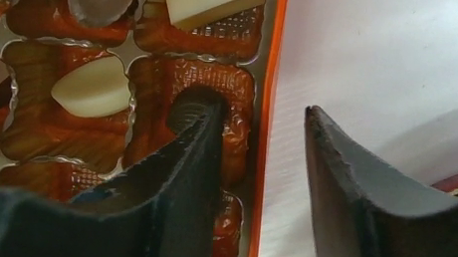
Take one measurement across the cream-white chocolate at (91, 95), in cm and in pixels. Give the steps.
Actual size ≈ 2.1 cm
Edges: (83, 66), (98, 117)
Size in the image = √((98 − 83)² + (117 − 66)²) = 53 px
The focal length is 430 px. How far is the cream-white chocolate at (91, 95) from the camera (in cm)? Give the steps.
Distance from the camera = focal length × actual size / size in the image = 430 × 2.1 / 53 = 17.0 cm
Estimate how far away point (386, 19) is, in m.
0.186
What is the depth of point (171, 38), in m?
0.159
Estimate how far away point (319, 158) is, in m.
0.112
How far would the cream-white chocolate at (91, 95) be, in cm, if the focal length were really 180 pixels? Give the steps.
Distance from the camera = focal length × actual size / size in the image = 180 × 2.1 / 53 = 7.1 cm
